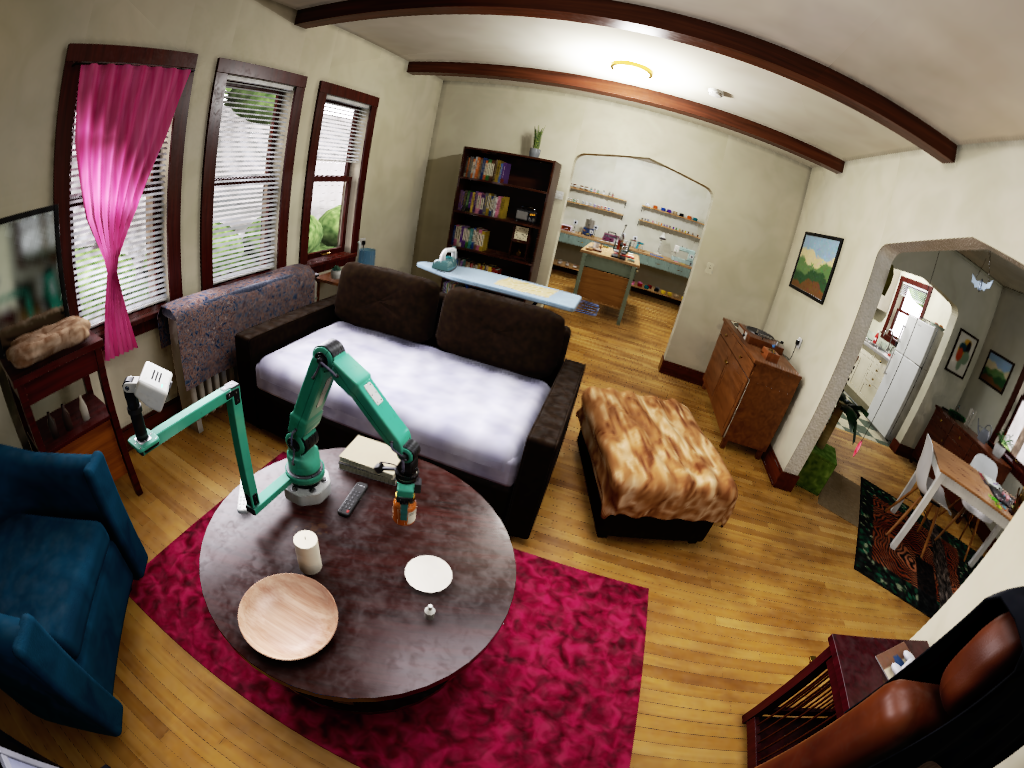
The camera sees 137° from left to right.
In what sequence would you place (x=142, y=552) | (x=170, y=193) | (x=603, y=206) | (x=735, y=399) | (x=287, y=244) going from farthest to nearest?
(x=603, y=206)
(x=735, y=399)
(x=287, y=244)
(x=170, y=193)
(x=142, y=552)

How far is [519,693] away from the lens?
1.233m

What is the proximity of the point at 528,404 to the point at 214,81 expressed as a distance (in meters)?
2.482

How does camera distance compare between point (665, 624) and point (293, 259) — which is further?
point (293, 259)

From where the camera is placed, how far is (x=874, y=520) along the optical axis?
2.467m

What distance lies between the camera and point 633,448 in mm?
2031

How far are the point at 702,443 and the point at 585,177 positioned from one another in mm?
6808

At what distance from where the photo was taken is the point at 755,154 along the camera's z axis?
3.195 metres

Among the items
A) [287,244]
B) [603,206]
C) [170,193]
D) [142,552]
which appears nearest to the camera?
[142,552]

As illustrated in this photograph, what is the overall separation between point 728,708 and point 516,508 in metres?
1.288

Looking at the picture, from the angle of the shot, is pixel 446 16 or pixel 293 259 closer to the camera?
pixel 446 16

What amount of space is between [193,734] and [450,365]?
2.098 m

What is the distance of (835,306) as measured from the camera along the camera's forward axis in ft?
7.944

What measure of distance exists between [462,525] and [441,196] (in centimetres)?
383.5

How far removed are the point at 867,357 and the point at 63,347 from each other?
8185 mm

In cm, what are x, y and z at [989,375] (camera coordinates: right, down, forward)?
(557.5, -9.9, 271.0)

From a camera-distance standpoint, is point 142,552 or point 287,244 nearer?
point 142,552

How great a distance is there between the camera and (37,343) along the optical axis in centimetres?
86.7

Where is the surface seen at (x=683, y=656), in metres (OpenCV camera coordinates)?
(0.721, 1.146, 1.441)

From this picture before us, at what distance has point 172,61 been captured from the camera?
1.171 meters

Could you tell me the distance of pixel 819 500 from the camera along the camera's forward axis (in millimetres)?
2634

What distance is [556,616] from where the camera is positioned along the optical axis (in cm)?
157.2

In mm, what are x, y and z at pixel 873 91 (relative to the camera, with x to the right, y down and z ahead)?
(1724, -1395, 1160)
